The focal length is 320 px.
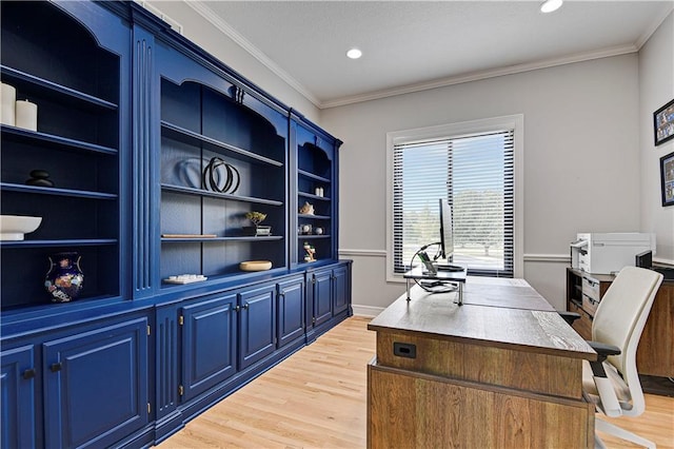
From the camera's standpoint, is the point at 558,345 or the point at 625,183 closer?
the point at 558,345

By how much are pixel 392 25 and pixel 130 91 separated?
226 centimetres

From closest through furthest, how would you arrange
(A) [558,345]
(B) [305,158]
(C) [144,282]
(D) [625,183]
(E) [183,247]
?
(A) [558,345], (C) [144,282], (E) [183,247], (D) [625,183], (B) [305,158]

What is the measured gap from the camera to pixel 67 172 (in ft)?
6.04

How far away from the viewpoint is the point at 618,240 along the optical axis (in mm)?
2686

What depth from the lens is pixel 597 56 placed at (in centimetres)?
328

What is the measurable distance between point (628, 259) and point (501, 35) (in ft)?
7.57

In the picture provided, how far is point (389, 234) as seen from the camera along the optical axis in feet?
13.9

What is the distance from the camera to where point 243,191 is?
3232 millimetres

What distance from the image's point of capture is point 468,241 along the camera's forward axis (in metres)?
3.85

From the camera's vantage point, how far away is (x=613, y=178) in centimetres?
326

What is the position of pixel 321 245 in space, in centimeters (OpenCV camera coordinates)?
(-22, 29, 452)

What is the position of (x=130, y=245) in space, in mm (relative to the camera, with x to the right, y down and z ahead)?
(-1187, 118, 1808)

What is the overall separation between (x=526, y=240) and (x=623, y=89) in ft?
5.86

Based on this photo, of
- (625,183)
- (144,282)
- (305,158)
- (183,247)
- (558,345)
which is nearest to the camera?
(558,345)

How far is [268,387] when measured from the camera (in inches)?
97.1

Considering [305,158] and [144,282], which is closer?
[144,282]

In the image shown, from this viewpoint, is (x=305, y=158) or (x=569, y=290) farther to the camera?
(x=305, y=158)

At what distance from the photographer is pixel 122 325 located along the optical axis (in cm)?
166

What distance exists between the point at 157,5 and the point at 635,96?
14.6 feet

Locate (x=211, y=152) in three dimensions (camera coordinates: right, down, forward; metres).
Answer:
(-1.13, -0.65, 2.84)

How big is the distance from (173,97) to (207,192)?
809 millimetres

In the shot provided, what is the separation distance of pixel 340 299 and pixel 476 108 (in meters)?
2.92
